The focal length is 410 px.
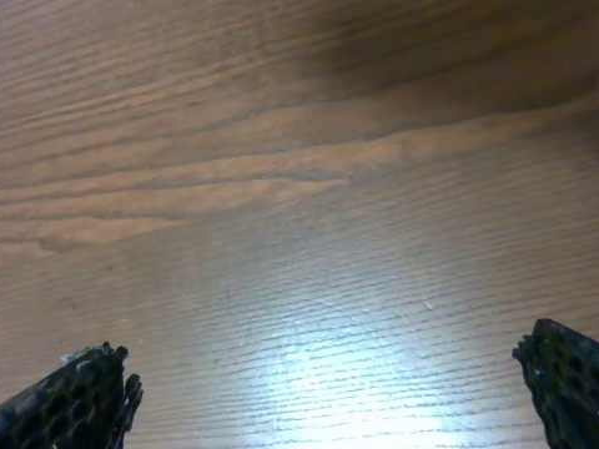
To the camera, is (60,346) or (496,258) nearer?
(496,258)

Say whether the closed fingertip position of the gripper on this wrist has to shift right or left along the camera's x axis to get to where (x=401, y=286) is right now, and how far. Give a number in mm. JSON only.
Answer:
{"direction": "right", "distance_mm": 57}

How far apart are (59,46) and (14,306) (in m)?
0.178

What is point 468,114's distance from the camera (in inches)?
8.80

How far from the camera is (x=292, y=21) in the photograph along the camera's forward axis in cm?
23.7

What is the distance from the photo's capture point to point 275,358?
9.87 inches

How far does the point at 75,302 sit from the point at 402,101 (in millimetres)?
246

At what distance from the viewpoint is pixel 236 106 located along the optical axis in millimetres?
246

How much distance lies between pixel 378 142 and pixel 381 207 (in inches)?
1.48

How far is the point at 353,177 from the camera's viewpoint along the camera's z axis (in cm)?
23.6

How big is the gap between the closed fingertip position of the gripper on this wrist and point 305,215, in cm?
15.3

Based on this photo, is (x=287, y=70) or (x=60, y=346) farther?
(x=60, y=346)

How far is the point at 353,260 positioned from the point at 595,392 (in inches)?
6.70

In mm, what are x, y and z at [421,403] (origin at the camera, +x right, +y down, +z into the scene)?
(72, 105, 236)

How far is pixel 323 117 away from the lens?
0.237m

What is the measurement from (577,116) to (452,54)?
7.5cm

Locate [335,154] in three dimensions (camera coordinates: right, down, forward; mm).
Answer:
(21, -41, 237)

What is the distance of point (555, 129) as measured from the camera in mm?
216

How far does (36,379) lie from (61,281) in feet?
0.240

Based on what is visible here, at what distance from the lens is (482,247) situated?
22.6cm

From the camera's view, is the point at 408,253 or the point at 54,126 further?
the point at 54,126

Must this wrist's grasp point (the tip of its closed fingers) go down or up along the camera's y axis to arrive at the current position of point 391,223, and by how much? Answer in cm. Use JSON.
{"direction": "up", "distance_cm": 3.5}

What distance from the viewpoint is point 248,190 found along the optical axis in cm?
24.8

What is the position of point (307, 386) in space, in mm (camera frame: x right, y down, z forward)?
(5, 99, 248)

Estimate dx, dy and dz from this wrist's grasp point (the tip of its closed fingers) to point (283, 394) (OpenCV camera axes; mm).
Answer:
(-11, 71, 156)
